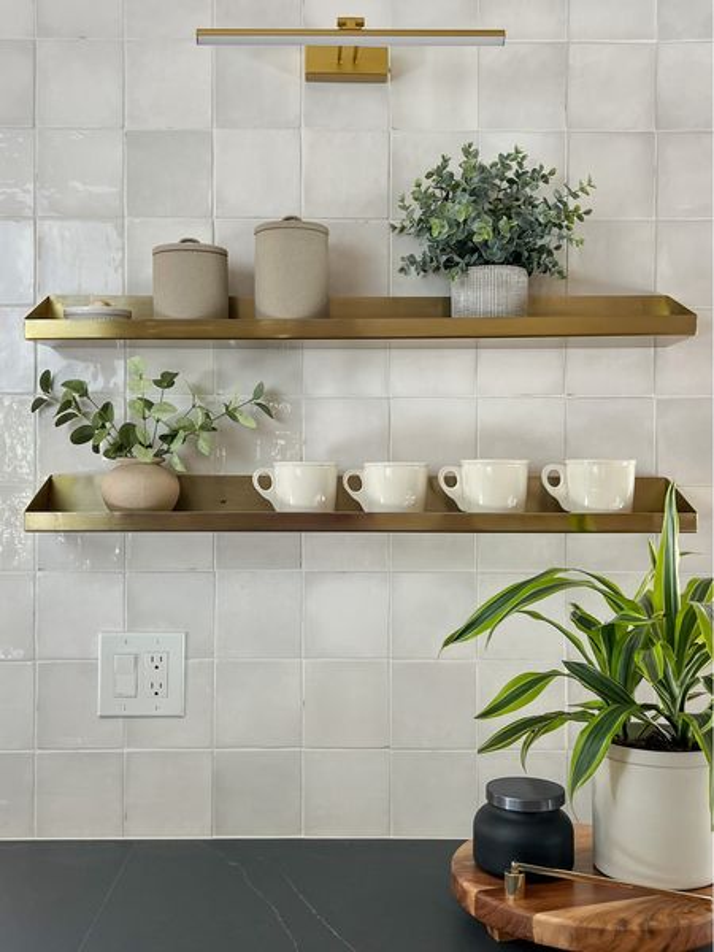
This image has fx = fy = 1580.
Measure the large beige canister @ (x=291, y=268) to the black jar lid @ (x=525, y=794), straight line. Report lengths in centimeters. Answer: 69.8 cm
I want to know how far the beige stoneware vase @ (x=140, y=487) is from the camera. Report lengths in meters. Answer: 1.966 m
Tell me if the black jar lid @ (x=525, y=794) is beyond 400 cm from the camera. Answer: no
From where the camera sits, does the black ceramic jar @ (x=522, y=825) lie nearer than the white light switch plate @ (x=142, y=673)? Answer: yes
